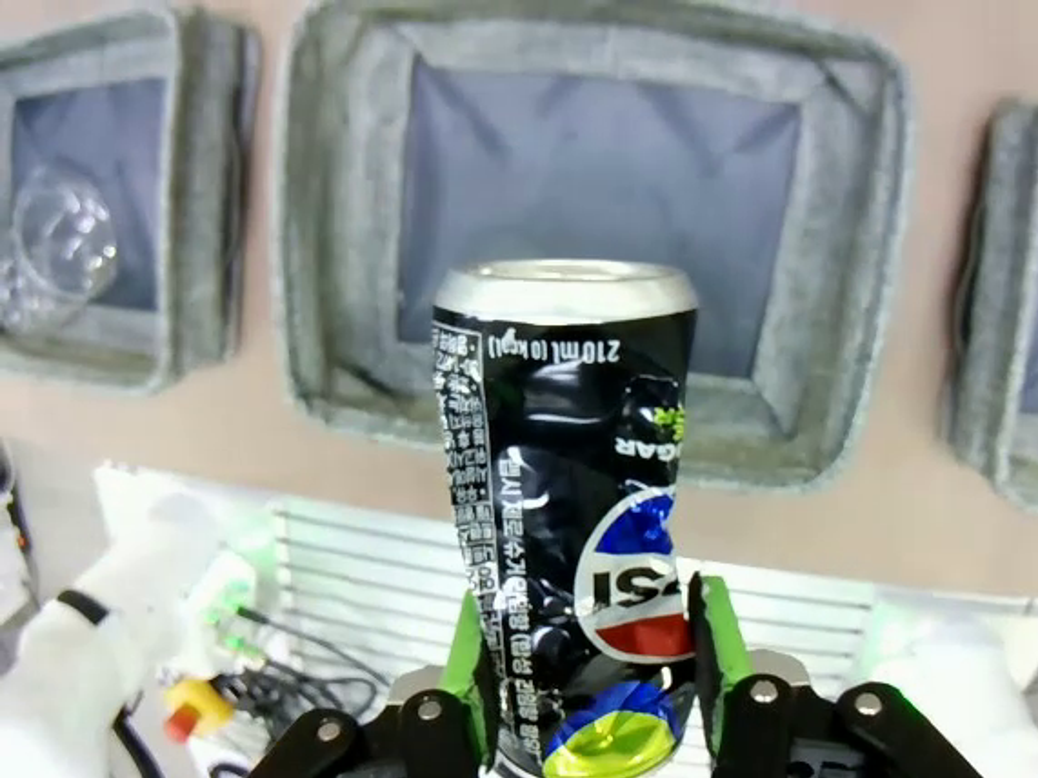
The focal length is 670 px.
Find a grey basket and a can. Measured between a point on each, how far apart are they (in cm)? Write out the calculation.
Grey basket: pixel (724, 144), depth: about 31.7 cm
Can: pixel (564, 355), depth: about 10.0 cm
Gap in the image plane: about 16.5 cm
Depth gap = 31.7 - 10.0 = 21.7 cm
Total distance = sqrt(gap in the image plane^2 + depth gap^2) = sqrt(16.5^2 + 21.7^2) = 27.3 cm
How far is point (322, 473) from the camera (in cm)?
42.3
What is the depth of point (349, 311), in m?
0.35
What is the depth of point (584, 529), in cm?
11.1
